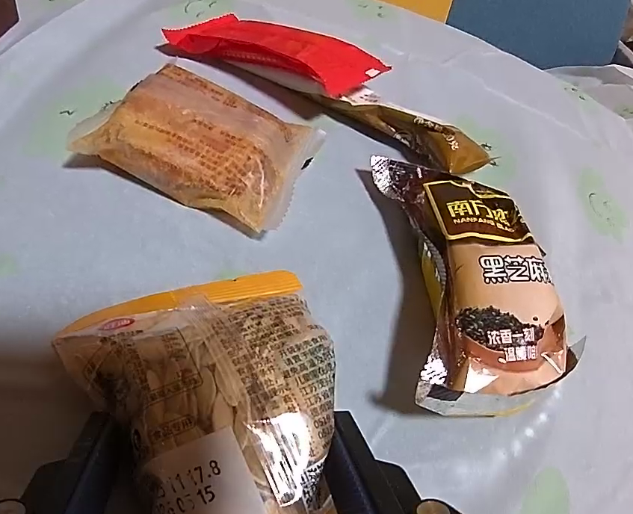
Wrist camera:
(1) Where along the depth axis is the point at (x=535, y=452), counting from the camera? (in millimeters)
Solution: The camera is 142 millimeters from the point at (x=535, y=452).
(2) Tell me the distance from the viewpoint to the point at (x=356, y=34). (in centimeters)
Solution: Depth: 31.8 centimeters.
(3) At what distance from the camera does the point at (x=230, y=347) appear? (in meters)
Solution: Looks like 0.109 meters.
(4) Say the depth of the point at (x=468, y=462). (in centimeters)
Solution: Approximately 13.4 centimeters.
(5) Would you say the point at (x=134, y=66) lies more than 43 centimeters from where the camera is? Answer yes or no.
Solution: no
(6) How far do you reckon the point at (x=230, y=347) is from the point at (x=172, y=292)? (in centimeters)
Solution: Estimated: 3.5 centimeters.
